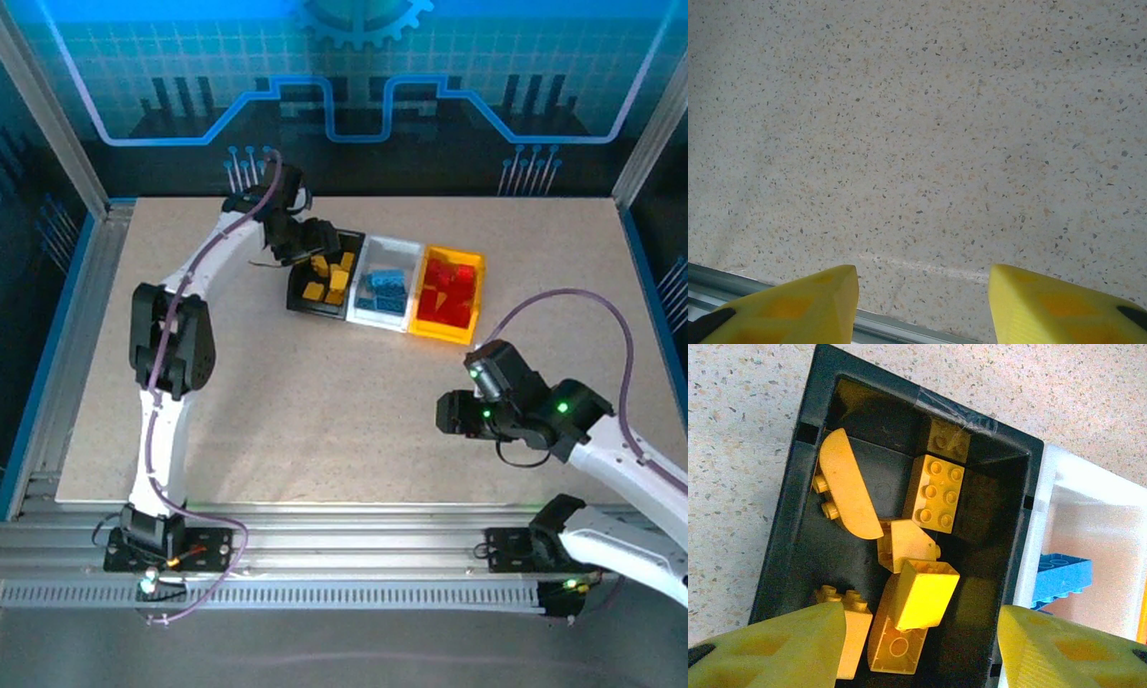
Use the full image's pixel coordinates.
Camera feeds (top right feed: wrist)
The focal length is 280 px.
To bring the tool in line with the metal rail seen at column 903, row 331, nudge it left.
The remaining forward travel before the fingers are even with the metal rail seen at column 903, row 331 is 9 cm.
